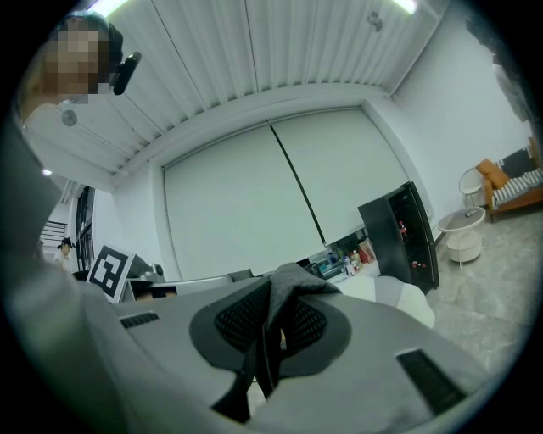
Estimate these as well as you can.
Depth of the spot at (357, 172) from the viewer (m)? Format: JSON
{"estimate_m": 1.40}

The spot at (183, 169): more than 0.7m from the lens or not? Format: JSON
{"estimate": true}

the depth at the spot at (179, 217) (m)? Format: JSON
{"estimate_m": 1.42}

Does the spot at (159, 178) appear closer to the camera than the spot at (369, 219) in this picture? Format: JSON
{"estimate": false}

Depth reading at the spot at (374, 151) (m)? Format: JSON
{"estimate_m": 1.44}

